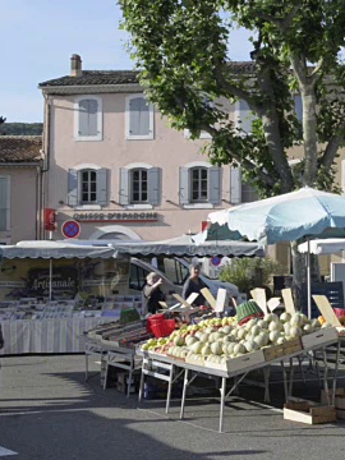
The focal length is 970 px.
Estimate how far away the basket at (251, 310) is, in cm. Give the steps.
Edges: (236, 317), (262, 309)
True span ≈ 31.5 cm
Span in pixels = √((262 - 236)² + (317 - 309)²) = 27 px
Distance = focal length × true span / span in pixels = 970 × 31.5 / 27 = 1131.7 cm
